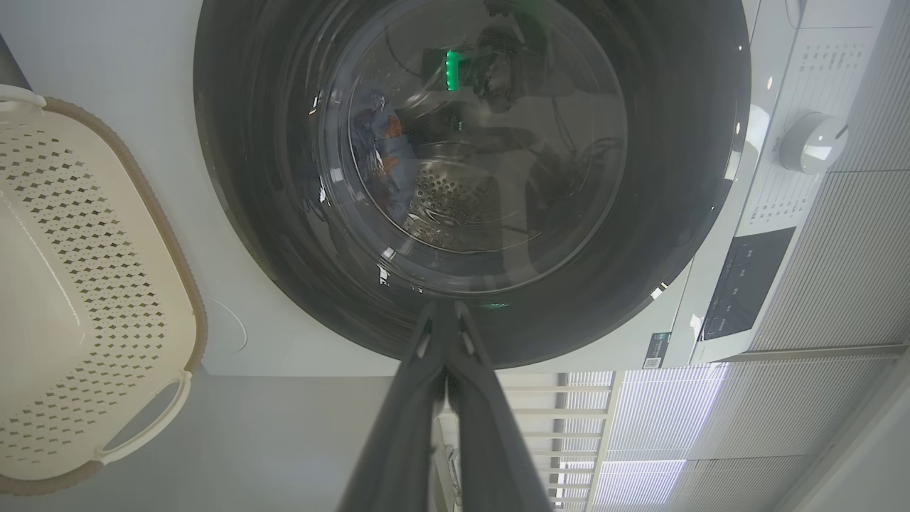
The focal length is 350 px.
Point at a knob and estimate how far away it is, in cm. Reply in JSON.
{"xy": [813, 144], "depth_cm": 31.6}
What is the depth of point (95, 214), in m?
0.343
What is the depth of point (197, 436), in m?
0.538
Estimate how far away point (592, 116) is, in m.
0.327
